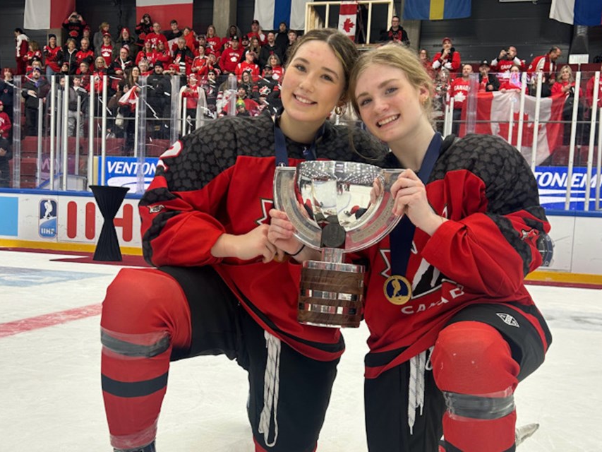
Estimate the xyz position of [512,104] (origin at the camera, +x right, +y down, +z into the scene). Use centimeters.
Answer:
(197, -113, 582)

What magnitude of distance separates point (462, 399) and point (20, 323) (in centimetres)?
233

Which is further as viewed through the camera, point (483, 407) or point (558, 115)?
point (558, 115)

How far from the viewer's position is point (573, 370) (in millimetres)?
2368

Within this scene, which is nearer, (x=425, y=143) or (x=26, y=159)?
(x=425, y=143)

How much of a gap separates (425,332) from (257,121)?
63 centimetres

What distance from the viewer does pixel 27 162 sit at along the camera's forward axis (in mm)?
7077

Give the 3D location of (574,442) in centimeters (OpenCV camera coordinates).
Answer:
(71, 56, 161)

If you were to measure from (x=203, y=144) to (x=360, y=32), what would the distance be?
10.1 metres

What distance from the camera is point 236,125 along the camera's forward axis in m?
1.47

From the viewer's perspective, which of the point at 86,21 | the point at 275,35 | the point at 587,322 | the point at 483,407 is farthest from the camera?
the point at 86,21

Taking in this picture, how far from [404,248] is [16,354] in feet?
5.40

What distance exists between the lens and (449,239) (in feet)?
3.70

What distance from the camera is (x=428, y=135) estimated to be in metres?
1.37

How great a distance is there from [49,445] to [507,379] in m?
1.05

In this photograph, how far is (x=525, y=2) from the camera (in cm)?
1117

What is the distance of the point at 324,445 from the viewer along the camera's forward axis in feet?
5.18

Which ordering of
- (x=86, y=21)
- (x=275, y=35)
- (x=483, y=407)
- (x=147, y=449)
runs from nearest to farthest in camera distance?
(x=483, y=407), (x=147, y=449), (x=275, y=35), (x=86, y=21)

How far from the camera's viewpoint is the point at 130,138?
22.7 ft

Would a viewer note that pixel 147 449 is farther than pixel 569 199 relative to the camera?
No

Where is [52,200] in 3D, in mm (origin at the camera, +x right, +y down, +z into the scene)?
(-2649, -275, 6771)

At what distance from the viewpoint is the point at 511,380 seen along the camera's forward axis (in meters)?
1.04

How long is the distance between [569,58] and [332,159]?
33.3ft
